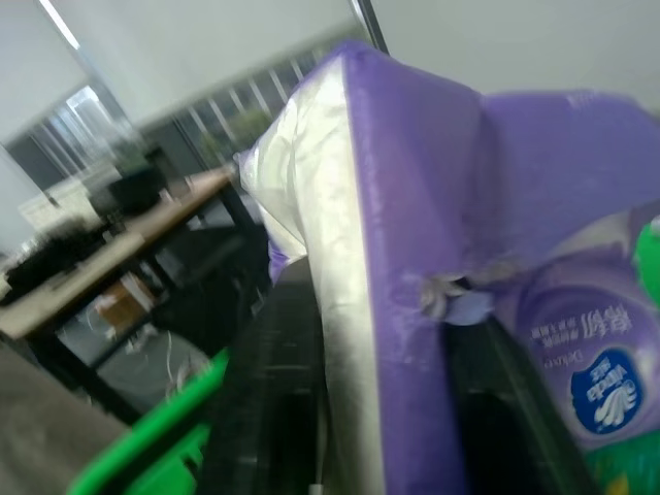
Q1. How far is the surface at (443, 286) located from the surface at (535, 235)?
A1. Approx. 0.035 m.

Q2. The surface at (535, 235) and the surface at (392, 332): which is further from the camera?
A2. The surface at (535, 235).

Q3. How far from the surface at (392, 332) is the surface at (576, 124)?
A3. Approx. 0.070 m.

